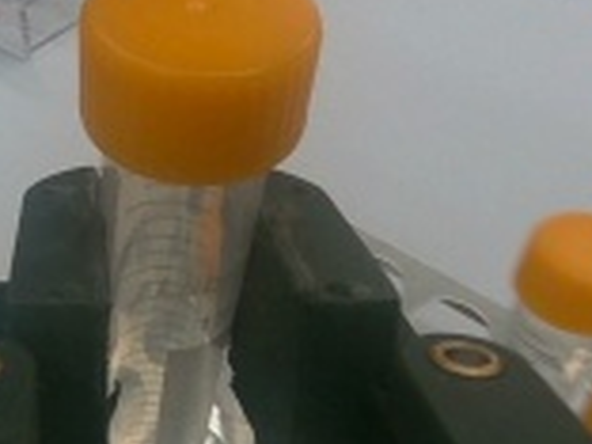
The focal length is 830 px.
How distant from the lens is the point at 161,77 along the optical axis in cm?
6.0

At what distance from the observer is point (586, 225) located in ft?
0.513

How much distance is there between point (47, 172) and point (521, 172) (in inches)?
7.91

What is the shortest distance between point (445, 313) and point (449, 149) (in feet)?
0.588

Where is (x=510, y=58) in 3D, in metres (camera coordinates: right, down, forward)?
(0.101, -0.080, 0.440)

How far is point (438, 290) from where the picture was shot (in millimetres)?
220

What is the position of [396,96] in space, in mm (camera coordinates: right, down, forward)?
(45, -59, 409)

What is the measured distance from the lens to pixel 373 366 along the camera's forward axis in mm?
80

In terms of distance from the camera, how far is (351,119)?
15.48 inches

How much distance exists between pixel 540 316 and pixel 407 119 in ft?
0.825

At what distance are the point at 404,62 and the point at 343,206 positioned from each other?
4.50 inches

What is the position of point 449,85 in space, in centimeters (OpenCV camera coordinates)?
(7.0, -6.4, 41.9)

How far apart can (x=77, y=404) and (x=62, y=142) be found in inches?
12.08

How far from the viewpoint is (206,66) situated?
0.061 meters

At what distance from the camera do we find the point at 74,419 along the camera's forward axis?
75mm

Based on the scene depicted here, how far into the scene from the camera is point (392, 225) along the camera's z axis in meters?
0.343

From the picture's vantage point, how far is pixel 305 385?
79 mm
